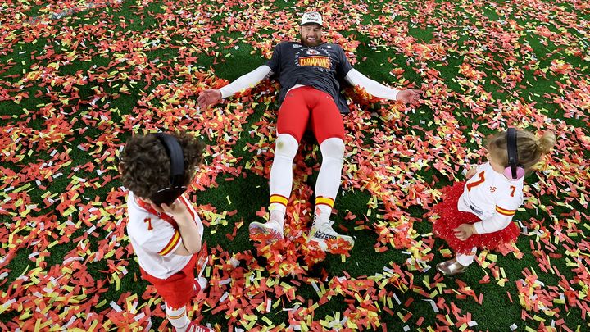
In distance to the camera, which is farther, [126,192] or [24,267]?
[126,192]

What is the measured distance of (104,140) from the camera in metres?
4.58

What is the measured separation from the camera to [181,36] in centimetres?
640

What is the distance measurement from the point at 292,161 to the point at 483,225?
2320mm

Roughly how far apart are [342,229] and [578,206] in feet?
11.0

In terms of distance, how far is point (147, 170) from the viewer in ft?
6.23

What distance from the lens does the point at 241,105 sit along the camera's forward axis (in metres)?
5.30

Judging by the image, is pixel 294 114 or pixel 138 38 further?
pixel 138 38

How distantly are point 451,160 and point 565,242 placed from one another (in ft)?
5.45

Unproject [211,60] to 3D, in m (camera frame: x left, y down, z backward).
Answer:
(1.51, -1.90, -6.01)

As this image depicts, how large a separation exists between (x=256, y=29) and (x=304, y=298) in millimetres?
5470

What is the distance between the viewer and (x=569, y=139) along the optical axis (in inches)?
214

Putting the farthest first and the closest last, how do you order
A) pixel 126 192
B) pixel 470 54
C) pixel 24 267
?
pixel 470 54, pixel 126 192, pixel 24 267

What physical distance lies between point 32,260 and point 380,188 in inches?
158

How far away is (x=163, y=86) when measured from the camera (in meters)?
5.40

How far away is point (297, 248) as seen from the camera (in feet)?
12.1

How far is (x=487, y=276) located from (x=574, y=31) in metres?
7.90

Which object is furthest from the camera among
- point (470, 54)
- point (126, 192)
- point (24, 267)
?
point (470, 54)

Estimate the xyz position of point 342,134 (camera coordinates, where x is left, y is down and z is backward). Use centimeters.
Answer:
(-60, -40, -427)

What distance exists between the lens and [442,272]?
3.69 meters

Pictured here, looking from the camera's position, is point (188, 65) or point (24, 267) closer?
point (24, 267)

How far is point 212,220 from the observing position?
3.92 metres

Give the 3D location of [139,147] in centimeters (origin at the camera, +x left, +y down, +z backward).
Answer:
(89, -11, -192)
